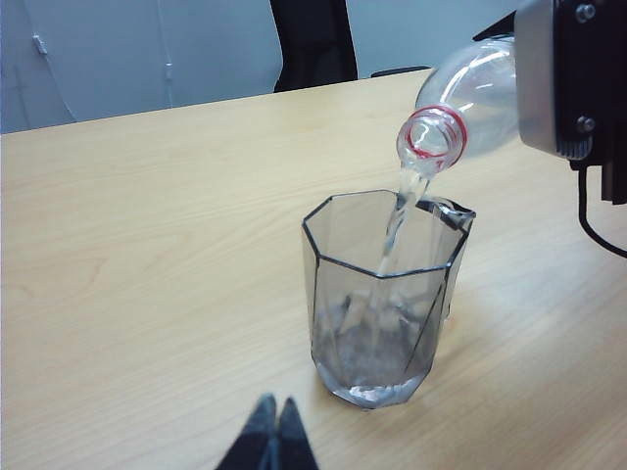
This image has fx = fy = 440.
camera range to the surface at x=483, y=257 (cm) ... 38
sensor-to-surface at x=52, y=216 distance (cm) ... 42
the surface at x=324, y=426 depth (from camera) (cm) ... 24
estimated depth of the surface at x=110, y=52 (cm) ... 159
